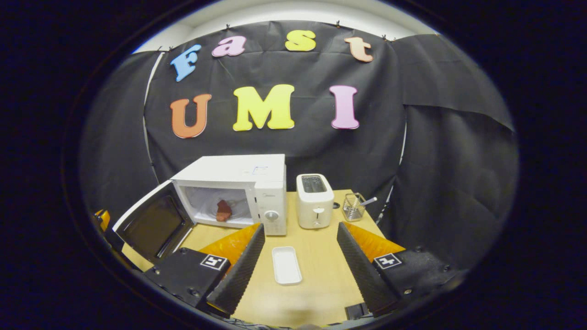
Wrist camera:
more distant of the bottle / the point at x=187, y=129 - No bottle in this image
the small white tray depth - 35 centimeters
the white toaster z-depth - 47 centimeters
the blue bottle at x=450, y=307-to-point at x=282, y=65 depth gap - Blue bottle not found
straight-line distance the point at x=259, y=239 to the point at x=321, y=58 - 101 centimeters
which nearer the point at x=405, y=123 or the point at x=184, y=110 - The point at x=184, y=110
